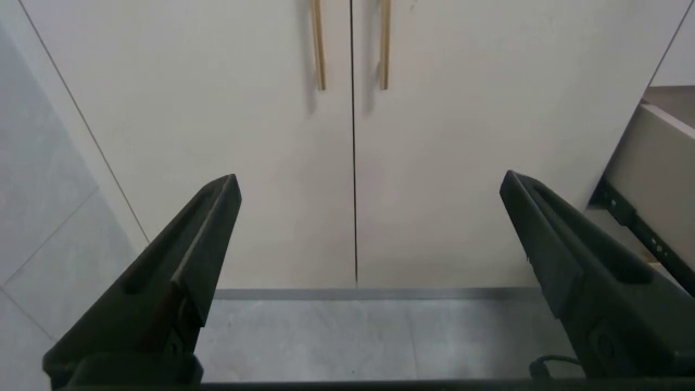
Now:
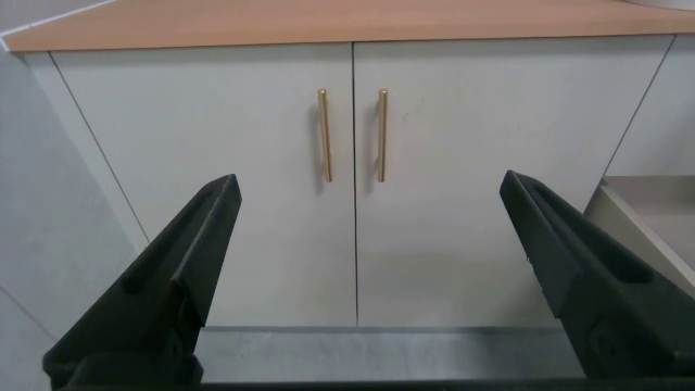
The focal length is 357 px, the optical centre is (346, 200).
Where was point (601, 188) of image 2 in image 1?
[642, 107]
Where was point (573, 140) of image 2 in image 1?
[614, 36]
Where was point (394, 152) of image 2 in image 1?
[400, 54]
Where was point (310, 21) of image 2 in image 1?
out of view
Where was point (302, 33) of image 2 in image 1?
out of view
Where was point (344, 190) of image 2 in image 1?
[341, 108]
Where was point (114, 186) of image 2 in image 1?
[72, 104]
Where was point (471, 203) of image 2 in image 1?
[489, 125]
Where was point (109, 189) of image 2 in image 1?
[66, 109]
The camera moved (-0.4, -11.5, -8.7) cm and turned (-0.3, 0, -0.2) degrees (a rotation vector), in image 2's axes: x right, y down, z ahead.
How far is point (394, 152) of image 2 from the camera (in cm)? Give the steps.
Same point in image 1: (400, 54)
Lens distortion: small
Corrected for the turn = (400, 54) rotated by (0.3, 0, 0.2) degrees = (401, 52)
Parallax in y = 52 - 152 = -100 px
Pixels from centre = 52 - 200 = -148 px
Depth = (focal length · move down - pixels from centre · move ahead) / parallax = (357 · (-11.5) - (-148) · (-8.7)) / (-100) = (-4105.5 - 1287.6) / (-100) = -5393.1 / (-100) = 53.9 cm
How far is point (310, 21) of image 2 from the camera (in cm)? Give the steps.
Same point in image 1: out of view, so can't triangulate
Depth ≈ 44.7 cm
